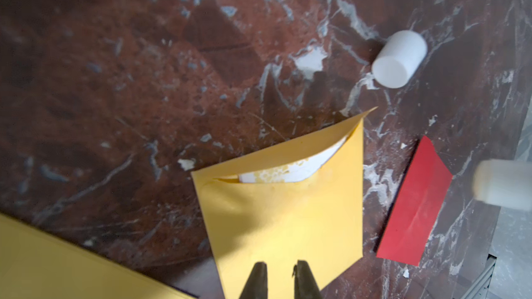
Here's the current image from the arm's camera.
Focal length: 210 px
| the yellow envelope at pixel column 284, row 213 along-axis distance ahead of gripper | 1.2 in |
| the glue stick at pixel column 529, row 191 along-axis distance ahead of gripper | 0.5 in |
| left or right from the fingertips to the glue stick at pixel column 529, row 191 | right |
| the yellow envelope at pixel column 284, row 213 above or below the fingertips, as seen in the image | above |
